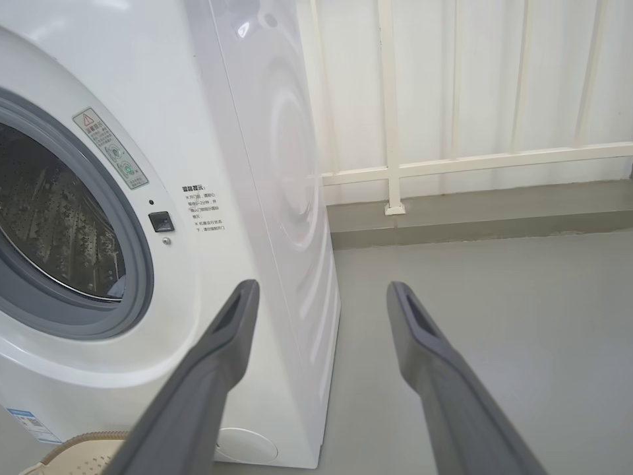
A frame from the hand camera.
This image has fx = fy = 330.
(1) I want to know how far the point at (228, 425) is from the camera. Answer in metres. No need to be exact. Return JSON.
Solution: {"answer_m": 0.44}
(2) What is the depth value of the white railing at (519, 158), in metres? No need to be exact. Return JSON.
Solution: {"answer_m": 1.00}
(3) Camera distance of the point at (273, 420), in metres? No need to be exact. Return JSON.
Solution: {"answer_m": 0.42}
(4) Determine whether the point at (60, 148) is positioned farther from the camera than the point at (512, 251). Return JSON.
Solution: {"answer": false}
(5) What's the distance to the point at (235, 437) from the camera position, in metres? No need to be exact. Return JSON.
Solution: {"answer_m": 0.46}
